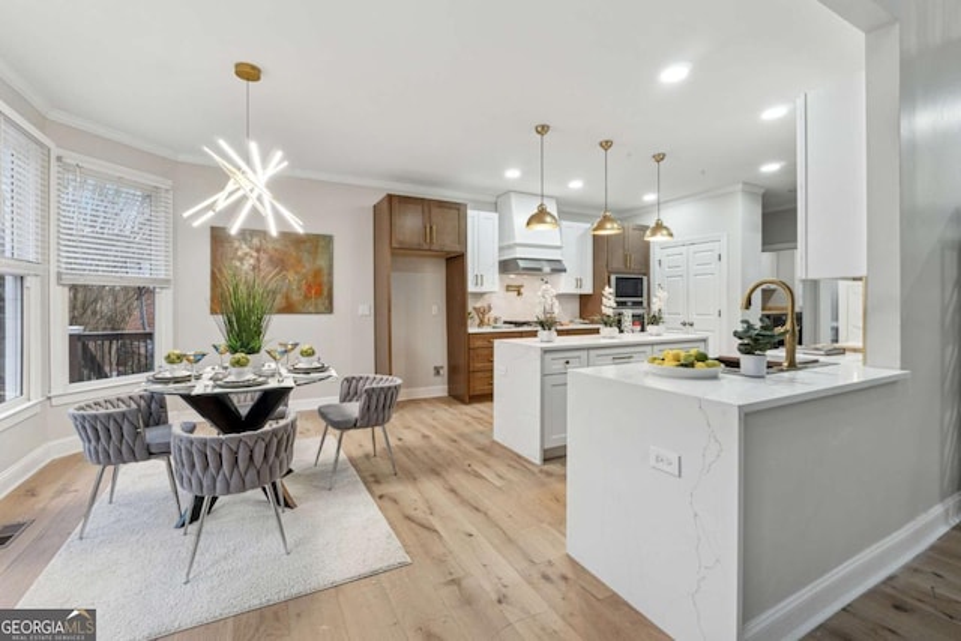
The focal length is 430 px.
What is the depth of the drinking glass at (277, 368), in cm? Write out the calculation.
Opposite edges: (270, 348), (284, 382)
True size ≈ 23.5 cm
Size in the image = √((284 − 270)² + (382 − 348)²) = 37 px
Depth = focal length × true size ÷ size in the image = 430 × 23.5 ÷ 37 = 273.1 cm
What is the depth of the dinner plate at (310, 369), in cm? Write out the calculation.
Opposite edges: (290, 369), (329, 368)
True size ≈ 25.6 cm
Size in the image = √((329 − 290)² + (369 − 368)²) = 39 px
Depth = focal length × true size ÷ size in the image = 430 × 25.6 ÷ 39 = 282.3 cm
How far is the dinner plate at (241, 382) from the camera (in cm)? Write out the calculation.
Opposite edges: (215, 382), (268, 381)
True size ≈ 29.2 cm
Size in the image = √((268 − 215)² + (382 − 381)²) = 53 px
Depth = focal length × true size ÷ size in the image = 430 × 29.2 ÷ 53 = 236.9 cm
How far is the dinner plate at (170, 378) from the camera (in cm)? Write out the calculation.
Opposite edges: (147, 378), (193, 377)
True size ≈ 25.7 cm
Size in the image = √((193 − 147)² + (378 − 377)²) = 46 px
Depth = focal length × true size ÷ size in the image = 430 × 25.7 ÷ 46 = 240.2 cm
